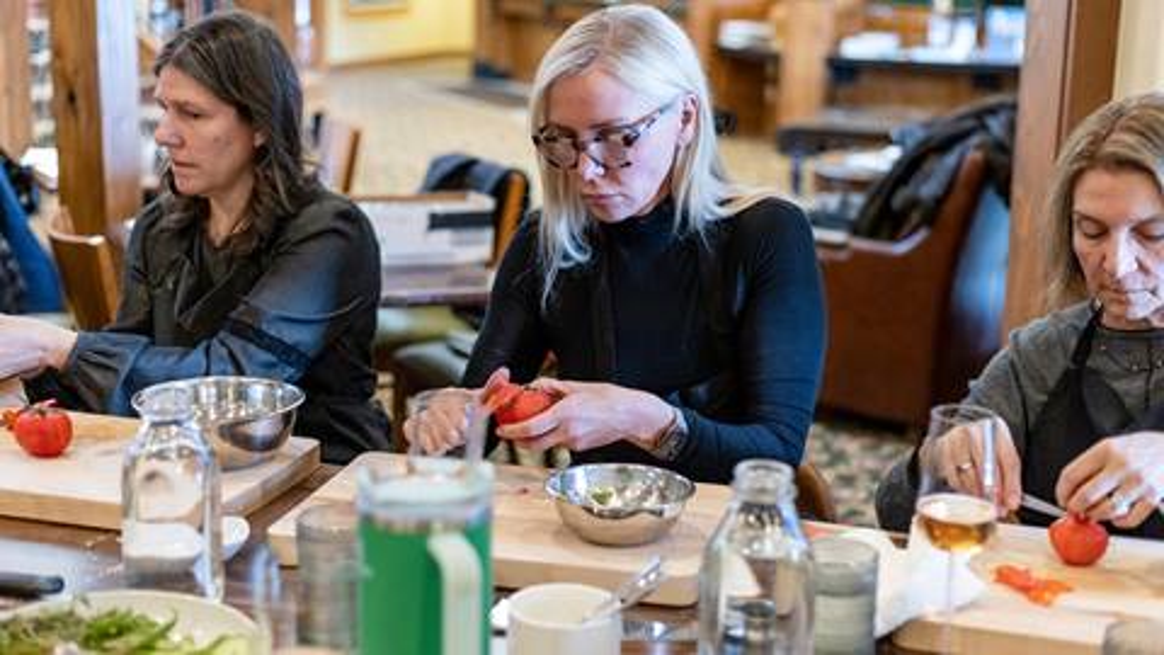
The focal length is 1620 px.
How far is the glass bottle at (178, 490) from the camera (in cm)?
166.8
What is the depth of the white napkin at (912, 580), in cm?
170.0
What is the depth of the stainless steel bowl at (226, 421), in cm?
218.2
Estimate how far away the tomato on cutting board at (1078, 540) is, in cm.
182.6
